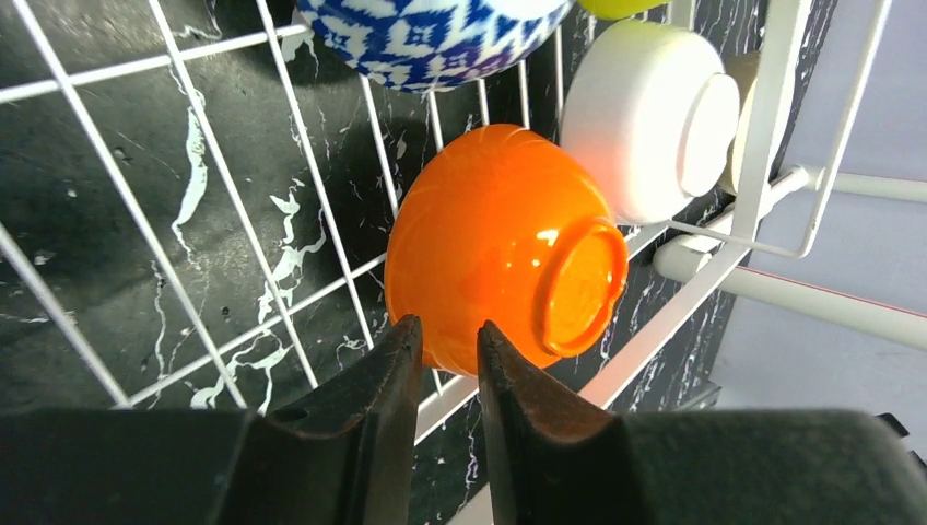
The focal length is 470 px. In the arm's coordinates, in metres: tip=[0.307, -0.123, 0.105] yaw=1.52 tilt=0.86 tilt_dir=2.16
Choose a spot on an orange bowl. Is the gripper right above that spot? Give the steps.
Orange bowl: pixel (506, 252)
Going straight down, the gripper lands at: (308, 245)
Error right in the picture ≈ 0.029 m
Error up in the picture ≈ 0.016 m
Picture right, in the arm's axes = (cos(yaw), sin(yaw)) = (cos(1.52), sin(1.52)) = (0.051, 0.999)
Picture up, in the arm's axes = (-sin(yaw), cos(yaw)) = (-0.999, 0.051)
Move = error right × picture right + error up × picture up = 0.029 × (0.051, 0.999) + 0.016 × (-0.999, 0.051) = (-0.015, 0.030) m
Goal = tip + move = (0.307, -0.123) + (-0.015, 0.030) = (0.292, -0.093) m
Distance to move = √((-0.015)² + 0.030²) = 0.034 m
Lined up (within 0.02 m)? 0.034 ≥ 0.02, so no
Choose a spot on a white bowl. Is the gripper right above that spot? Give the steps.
White bowl: pixel (652, 108)
Going straight down, the gripper lands at: (308, 245)
Error right in the picture ≈ 0.125 m
Error up in the picture ≈ 0.057 m
Picture right, in the arm's axes = (cos(yaw), sin(yaw)) = (cos(1.52), sin(1.52)) = (0.051, 0.999)
Picture up, in the arm's axes = (-sin(yaw), cos(yaw)) = (-0.999, 0.051)
Move = error right × picture right + error up × picture up = 0.125 × (0.051, 0.999) + 0.057 × (-0.999, 0.051) = (-0.051, 0.128) m
Goal = tip + move = (0.307, -0.123) + (-0.051, 0.128) = (0.256, 0.005) m
Distance to move = √((-0.051)² + 0.128²) = 0.138 m
Lined up (within 0.02 m)? 0.138 ≥ 0.02, so no
